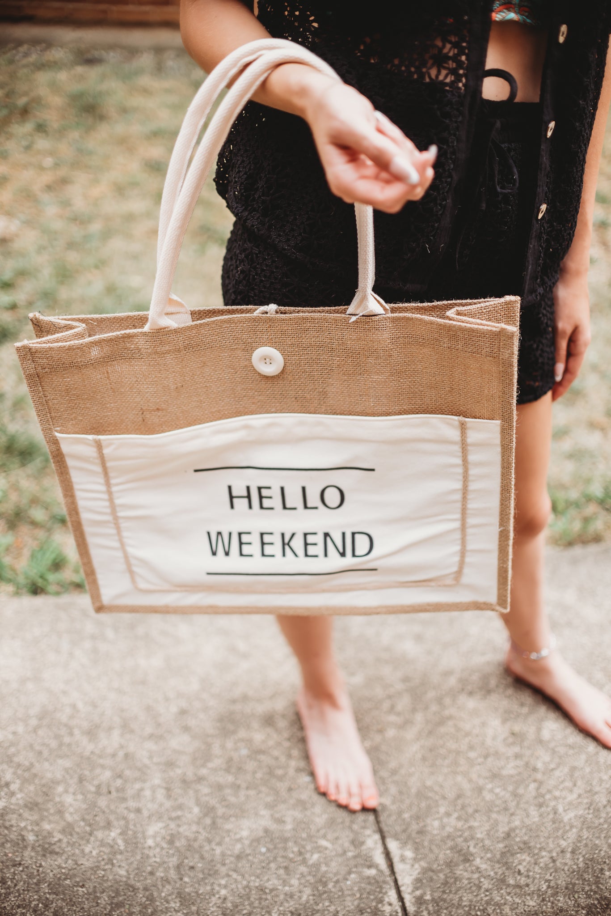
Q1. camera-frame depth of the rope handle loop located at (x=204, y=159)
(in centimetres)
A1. 69.5 cm

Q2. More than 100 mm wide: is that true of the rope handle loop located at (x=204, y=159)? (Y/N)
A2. Y

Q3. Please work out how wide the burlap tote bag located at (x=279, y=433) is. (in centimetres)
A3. 43.4 cm

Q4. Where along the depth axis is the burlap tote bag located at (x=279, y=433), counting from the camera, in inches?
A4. 30.1 in

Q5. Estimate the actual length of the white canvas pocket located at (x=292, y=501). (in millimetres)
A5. 368 mm

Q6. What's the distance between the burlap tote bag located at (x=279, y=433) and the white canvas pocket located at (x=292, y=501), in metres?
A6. 0.065 m

